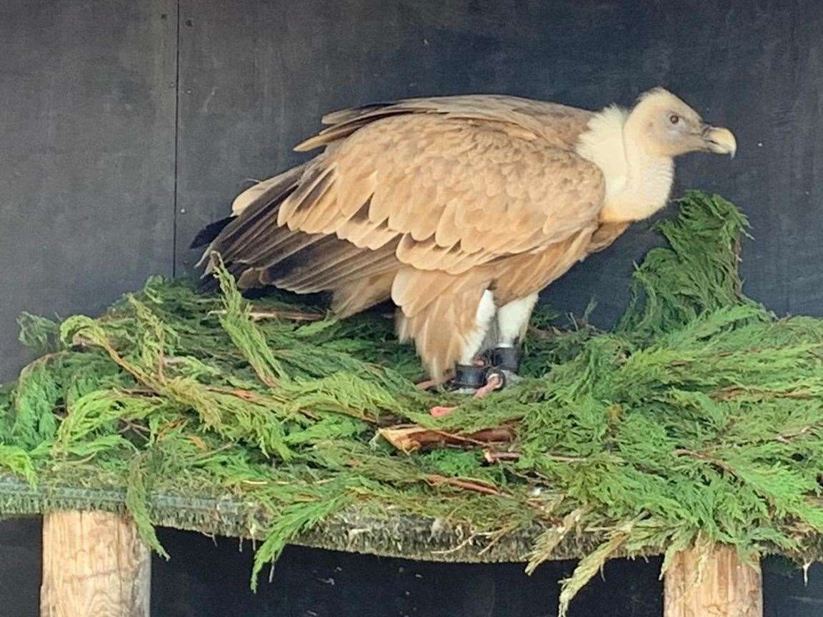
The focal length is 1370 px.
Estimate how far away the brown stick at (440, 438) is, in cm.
221.7
